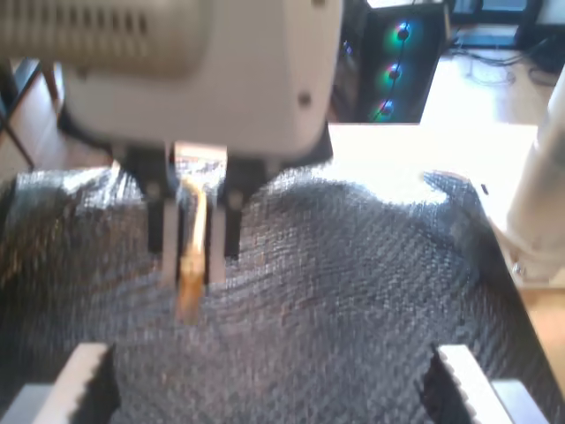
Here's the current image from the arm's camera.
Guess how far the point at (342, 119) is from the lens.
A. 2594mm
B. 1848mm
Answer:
B. 1848mm
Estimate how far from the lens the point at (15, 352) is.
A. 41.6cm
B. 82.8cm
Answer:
A. 41.6cm
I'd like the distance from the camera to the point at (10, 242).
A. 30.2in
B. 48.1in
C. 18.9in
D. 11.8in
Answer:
C. 18.9in
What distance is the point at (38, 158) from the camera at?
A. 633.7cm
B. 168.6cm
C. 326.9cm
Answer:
B. 168.6cm
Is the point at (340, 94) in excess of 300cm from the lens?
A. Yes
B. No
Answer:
B. No
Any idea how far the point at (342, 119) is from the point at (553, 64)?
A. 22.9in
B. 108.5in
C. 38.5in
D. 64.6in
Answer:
C. 38.5in
